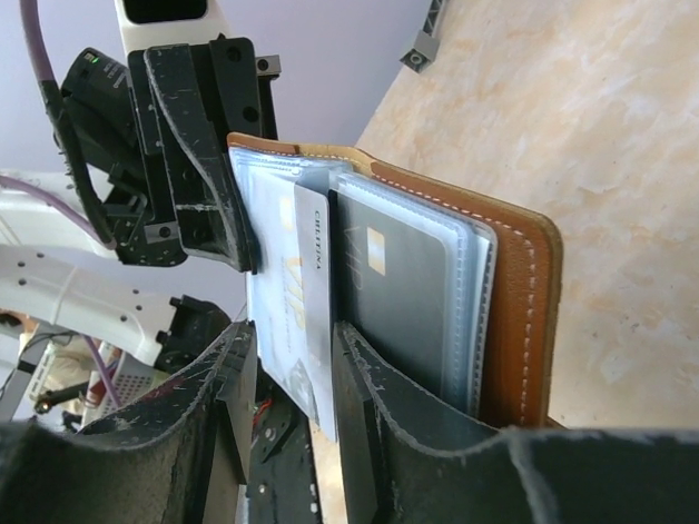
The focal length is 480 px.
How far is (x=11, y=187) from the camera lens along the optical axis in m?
0.364

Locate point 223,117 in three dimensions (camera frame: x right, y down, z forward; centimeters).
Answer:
(-6.0, -6.8, 22.3)

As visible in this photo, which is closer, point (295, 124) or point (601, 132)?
point (601, 132)

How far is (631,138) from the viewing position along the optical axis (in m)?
0.281

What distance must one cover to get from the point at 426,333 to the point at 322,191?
0.053 m

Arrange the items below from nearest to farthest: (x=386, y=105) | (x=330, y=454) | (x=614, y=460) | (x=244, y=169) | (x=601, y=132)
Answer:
(x=614, y=460)
(x=244, y=169)
(x=601, y=132)
(x=330, y=454)
(x=386, y=105)

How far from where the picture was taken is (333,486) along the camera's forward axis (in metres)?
0.387

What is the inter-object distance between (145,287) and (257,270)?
0.711 m

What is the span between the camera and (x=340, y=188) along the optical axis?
128mm

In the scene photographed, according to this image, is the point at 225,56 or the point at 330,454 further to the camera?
the point at 330,454

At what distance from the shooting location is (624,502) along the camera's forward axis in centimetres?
3.2

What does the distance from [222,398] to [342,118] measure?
70.3 cm

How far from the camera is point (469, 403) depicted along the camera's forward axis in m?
0.099

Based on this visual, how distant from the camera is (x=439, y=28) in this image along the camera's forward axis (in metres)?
0.611

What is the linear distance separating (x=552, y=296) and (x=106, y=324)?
0.483m

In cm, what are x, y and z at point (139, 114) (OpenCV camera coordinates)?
(-10.3, -7.3, 22.8)

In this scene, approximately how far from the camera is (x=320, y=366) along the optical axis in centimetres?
16.0

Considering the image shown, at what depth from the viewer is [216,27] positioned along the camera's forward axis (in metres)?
0.246

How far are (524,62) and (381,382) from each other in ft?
1.286

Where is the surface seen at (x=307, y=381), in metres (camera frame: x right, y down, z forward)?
(-0.015, 0.042, 0.171)

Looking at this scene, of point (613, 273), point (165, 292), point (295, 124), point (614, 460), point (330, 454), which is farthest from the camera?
point (165, 292)

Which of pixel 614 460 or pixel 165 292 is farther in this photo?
pixel 165 292

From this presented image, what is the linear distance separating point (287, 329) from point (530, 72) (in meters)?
0.325
